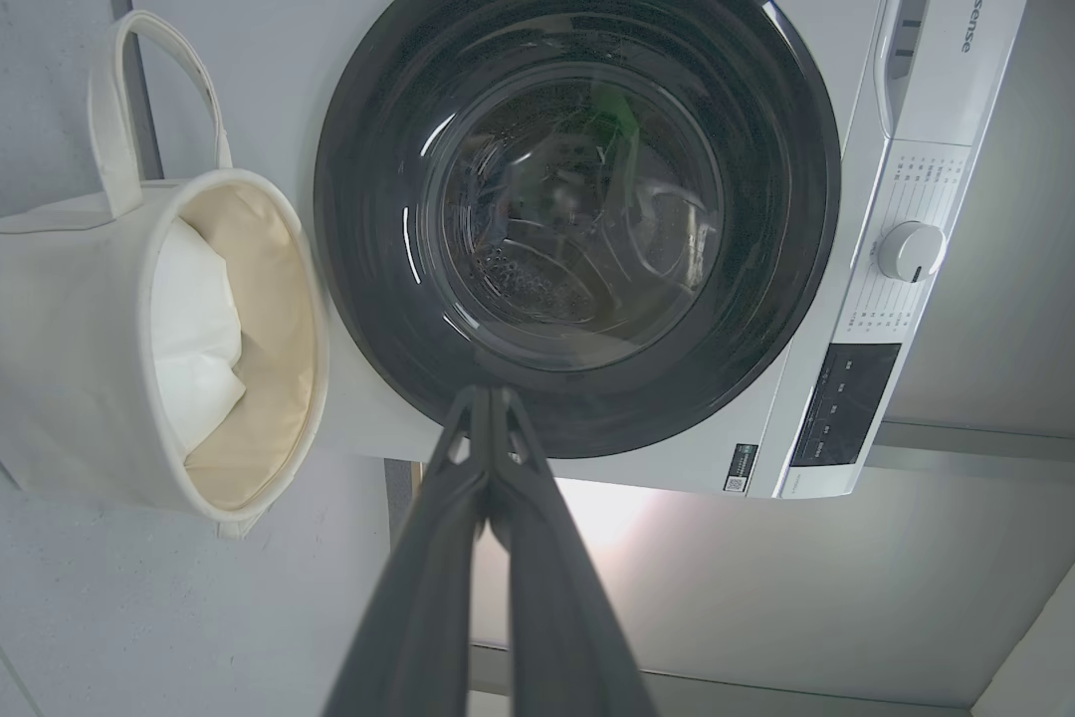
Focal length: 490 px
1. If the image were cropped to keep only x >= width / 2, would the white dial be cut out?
no
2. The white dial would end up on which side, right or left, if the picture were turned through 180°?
left
